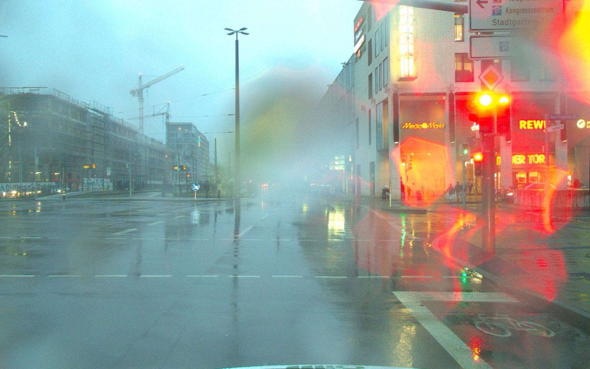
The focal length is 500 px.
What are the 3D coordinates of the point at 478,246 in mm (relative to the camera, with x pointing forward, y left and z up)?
(11486, -4140, -1432)

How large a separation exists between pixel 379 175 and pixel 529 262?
4211 cm

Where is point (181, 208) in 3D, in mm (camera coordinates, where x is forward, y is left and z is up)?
(39034, 9310, -2055)

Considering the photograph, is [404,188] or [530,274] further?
[404,188]

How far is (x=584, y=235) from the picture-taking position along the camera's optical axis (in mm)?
12996

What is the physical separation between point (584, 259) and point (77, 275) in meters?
8.97

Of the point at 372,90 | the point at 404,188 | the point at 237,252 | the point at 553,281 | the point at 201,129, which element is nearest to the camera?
the point at 553,281

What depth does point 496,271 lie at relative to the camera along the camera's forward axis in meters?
8.57

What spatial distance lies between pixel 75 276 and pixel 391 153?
3962cm

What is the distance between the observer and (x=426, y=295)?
6.86 meters

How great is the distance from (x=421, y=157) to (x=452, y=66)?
41606 millimetres

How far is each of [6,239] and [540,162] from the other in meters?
50.0

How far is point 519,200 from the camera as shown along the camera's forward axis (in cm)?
2720

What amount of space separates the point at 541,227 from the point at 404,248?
3354 cm

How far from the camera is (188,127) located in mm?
38943

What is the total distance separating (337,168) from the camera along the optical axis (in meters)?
56.7

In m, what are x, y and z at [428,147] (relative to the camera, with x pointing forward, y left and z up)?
(48.63, -12.63, 3.22)

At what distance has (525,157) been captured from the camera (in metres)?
51.0

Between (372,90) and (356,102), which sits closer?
(372,90)

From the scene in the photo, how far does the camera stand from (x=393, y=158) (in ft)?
148

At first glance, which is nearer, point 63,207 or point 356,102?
point 63,207

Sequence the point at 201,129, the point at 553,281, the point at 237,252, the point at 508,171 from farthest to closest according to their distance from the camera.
the point at 508,171
the point at 201,129
the point at 237,252
the point at 553,281

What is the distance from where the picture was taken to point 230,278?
7.66 metres
